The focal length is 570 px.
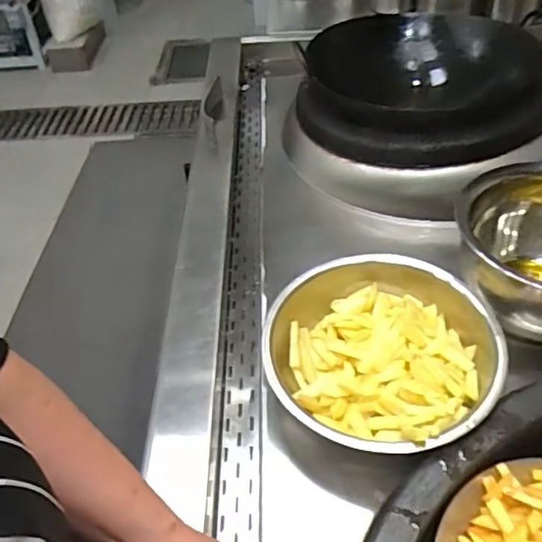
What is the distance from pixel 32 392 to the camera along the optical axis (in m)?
0.399

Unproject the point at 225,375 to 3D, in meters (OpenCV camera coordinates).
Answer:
(-0.061, 0.140, 0.759)

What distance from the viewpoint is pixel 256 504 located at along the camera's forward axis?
0.641 meters

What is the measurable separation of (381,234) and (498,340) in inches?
16.62

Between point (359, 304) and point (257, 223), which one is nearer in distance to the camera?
point (359, 304)

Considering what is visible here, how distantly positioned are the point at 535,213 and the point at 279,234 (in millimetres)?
392

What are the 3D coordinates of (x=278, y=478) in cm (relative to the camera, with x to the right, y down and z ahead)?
(1.1, 30.1, 82.5)

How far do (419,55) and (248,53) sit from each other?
1.727 feet

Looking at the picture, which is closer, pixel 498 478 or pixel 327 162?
pixel 498 478

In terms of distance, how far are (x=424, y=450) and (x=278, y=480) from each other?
306 mm

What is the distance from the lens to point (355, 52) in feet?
4.030

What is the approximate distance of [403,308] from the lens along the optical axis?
0.756m

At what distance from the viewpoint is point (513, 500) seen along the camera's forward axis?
0.580 m

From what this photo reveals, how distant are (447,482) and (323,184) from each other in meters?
0.642

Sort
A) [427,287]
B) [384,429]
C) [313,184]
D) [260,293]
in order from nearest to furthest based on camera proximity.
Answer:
[384,429]
[427,287]
[260,293]
[313,184]

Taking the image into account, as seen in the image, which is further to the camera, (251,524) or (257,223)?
(257,223)

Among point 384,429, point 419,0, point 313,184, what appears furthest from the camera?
point 419,0

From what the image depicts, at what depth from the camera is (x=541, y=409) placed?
631 mm

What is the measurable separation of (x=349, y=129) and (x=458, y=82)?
1.026ft

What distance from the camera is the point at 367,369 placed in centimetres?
70.0

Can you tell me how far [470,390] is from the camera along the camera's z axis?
0.674 metres

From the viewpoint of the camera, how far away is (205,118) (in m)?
1.157

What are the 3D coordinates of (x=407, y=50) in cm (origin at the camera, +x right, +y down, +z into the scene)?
(29.4, -47.4, 122.1)
